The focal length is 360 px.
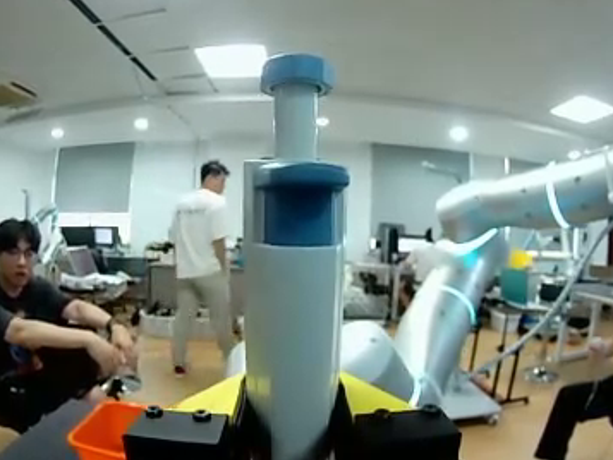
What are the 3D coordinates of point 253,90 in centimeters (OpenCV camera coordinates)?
(-54.3, -147.1, 359.7)

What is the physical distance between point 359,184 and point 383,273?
4.614 feet

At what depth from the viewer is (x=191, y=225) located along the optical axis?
2.417 m

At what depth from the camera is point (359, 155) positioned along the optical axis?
540.3cm

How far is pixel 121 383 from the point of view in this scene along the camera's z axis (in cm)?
217.9

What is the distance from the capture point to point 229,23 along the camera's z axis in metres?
2.294

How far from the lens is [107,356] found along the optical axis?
964 mm

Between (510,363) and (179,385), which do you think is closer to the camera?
(179,385)

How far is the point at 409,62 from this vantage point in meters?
2.835

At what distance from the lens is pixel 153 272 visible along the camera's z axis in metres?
3.713

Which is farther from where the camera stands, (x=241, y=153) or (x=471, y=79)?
(x=241, y=153)

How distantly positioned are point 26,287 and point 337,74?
305.8 centimetres

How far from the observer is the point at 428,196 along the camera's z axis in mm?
5465

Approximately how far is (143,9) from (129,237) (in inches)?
153.29

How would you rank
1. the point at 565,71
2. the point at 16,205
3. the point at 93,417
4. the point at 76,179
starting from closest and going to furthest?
1. the point at 93,417
2. the point at 565,71
3. the point at 16,205
4. the point at 76,179

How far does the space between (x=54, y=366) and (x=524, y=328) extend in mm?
4690

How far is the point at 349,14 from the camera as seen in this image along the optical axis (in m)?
2.184

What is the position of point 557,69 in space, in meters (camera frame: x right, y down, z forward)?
(2.195, -1.414, 2.397)

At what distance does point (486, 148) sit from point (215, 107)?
4038 millimetres

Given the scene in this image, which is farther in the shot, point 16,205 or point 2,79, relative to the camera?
point 16,205

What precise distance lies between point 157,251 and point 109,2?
9.772 ft

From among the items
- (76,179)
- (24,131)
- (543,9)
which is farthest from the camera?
(76,179)

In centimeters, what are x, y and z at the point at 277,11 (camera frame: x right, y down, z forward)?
(-18.0, -149.2, 215.4)
